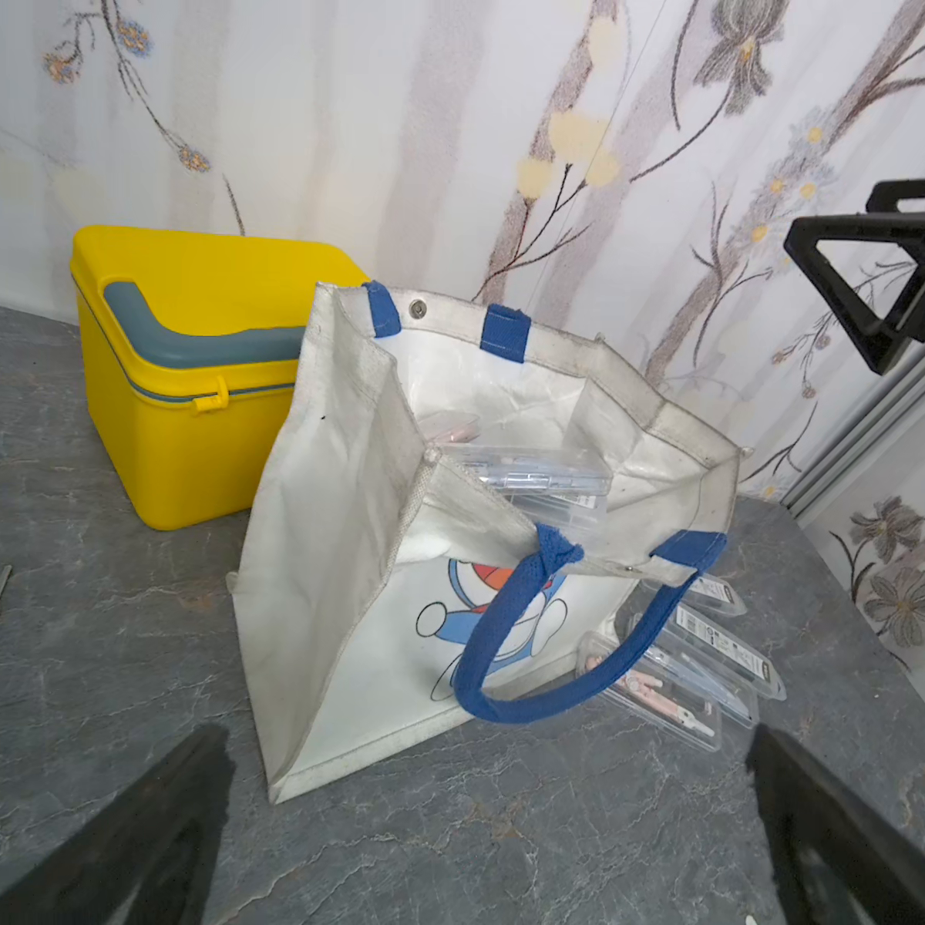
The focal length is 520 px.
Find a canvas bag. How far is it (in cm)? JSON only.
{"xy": [392, 608], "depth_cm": 29.0}
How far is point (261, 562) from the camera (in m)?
0.34
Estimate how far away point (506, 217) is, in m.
0.54
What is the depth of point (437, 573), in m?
0.30
